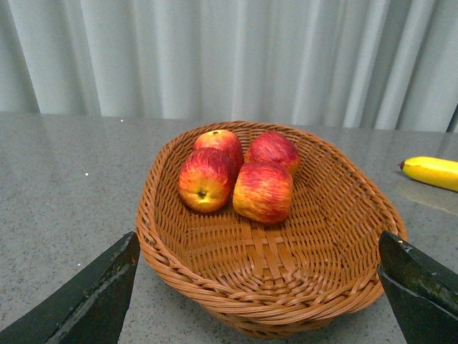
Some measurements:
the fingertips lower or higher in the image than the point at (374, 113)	Lower.
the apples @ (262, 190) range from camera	0.292 meters.
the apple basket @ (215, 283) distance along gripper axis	0.047 meters.
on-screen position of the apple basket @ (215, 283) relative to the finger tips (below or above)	Below.
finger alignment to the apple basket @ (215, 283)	Left by 0.017 meters, down by 0.082 meters.
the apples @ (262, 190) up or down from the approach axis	Down.
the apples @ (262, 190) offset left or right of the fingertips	Right by 0.026 meters.
